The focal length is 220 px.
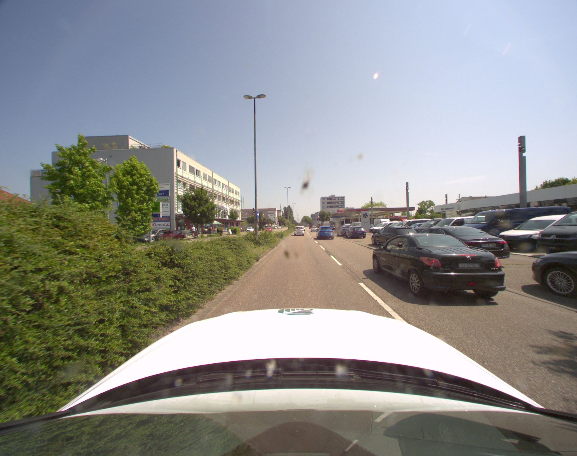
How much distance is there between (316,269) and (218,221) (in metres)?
41.7

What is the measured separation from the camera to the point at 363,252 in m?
13.3

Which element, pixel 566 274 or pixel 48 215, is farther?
pixel 566 274

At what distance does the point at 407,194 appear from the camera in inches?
1258

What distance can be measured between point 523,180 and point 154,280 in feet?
73.6

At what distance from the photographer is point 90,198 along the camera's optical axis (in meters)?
14.5

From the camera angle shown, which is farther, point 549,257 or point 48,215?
point 549,257

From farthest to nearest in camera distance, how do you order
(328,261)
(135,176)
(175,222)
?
(175,222) → (135,176) → (328,261)

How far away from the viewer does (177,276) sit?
11.3 feet

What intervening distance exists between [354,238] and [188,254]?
2386 centimetres

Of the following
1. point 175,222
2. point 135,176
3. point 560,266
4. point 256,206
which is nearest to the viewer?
point 560,266

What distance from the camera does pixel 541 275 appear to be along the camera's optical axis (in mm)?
5075

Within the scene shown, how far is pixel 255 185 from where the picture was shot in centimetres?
1435

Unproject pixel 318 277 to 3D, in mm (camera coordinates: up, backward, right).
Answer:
(-1547, -6604, 804)

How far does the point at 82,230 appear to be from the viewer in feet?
7.59

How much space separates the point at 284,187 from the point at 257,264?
41672 mm

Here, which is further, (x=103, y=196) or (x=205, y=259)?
(x=103, y=196)

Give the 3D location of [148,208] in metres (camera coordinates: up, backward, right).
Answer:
(1.55, -19.02, -12.67)

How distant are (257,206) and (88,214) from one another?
1218 cm

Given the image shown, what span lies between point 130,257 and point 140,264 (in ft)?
0.62

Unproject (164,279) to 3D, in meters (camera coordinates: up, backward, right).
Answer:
(-0.73, -3.03, -1.79)

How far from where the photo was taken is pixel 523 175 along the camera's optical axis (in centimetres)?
1536

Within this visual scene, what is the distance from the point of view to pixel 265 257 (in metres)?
10.8
